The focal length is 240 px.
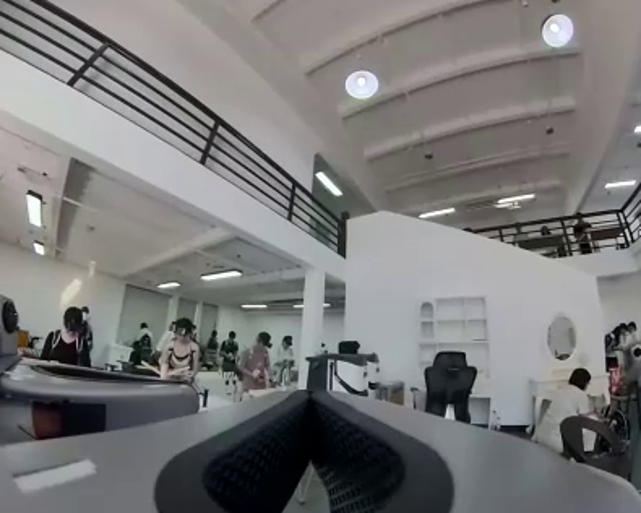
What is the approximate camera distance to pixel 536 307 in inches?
109.91

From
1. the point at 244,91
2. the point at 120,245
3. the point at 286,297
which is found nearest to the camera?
the point at 244,91

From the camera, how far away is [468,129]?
5003mm

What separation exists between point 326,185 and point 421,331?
5.043 metres

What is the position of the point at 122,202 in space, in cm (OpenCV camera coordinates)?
(-247.0, -71.3, 254.0)

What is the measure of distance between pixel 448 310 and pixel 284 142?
3.853 m

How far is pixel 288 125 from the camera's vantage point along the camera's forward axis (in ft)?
13.686

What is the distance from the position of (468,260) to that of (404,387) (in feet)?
7.214

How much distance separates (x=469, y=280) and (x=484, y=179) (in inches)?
197.33

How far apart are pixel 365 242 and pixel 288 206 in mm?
1717

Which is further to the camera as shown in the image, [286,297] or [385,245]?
[286,297]

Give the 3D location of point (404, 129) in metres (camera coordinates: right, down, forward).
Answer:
(2.087, -3.156, 5.581)

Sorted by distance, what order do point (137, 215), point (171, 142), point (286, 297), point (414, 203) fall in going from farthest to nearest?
point (414, 203)
point (286, 297)
point (137, 215)
point (171, 142)

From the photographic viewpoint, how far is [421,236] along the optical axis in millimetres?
4127

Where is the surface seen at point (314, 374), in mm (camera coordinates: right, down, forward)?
(-75, 1462, 2854)

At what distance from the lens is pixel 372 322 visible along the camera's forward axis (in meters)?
4.057

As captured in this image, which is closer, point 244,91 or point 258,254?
point 244,91

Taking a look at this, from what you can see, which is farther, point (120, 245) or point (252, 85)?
point (120, 245)

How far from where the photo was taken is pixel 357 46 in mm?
3769

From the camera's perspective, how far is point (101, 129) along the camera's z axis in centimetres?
147.8

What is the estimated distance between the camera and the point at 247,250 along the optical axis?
13.382 ft

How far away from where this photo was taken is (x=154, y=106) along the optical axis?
79.06 inches

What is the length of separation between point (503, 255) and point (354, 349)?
2743mm
